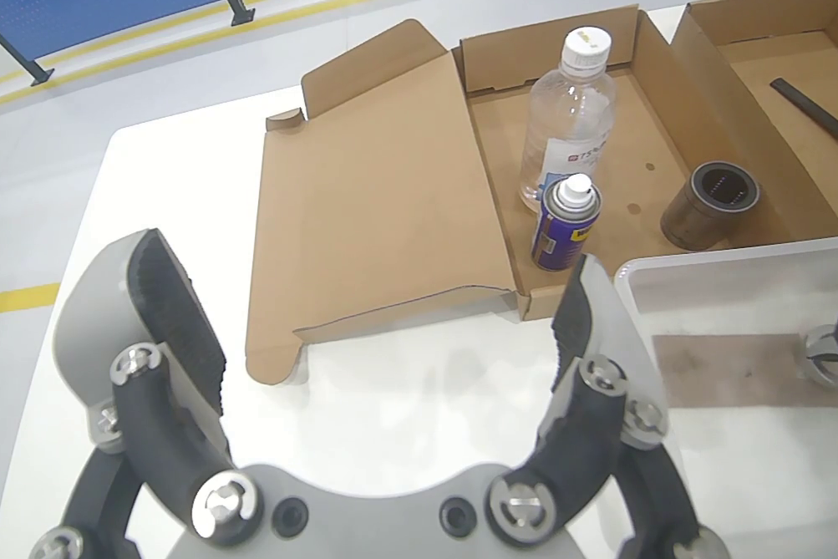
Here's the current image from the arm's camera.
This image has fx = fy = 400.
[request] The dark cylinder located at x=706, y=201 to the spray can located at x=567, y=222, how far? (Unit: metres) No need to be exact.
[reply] 0.12 metres
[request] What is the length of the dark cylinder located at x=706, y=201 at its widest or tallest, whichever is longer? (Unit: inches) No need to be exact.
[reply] 3 inches
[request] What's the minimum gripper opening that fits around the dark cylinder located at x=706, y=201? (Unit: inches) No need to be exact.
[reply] 2 inches
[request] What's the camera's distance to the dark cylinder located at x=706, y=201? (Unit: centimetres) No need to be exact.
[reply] 31 centimetres
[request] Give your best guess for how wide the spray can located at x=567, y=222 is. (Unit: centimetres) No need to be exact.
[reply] 4 centimetres
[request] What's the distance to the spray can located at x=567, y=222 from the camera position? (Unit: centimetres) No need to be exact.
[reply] 31 centimetres
